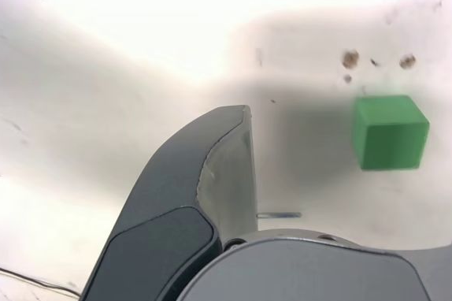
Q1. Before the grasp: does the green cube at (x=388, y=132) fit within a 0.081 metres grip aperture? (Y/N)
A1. Y.

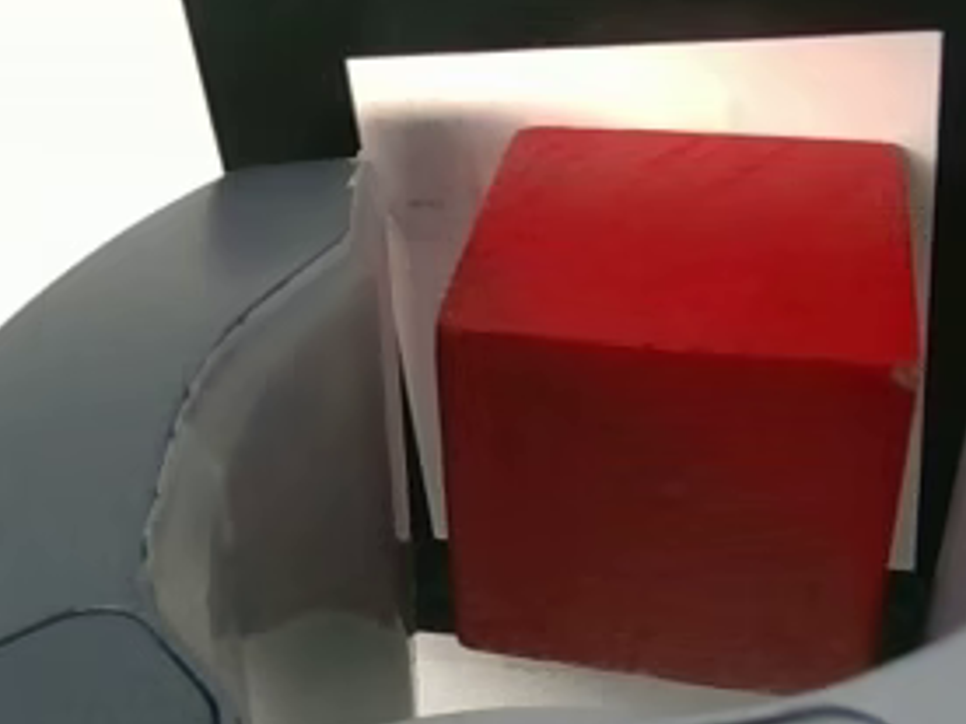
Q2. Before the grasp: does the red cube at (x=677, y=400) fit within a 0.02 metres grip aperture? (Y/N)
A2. N.

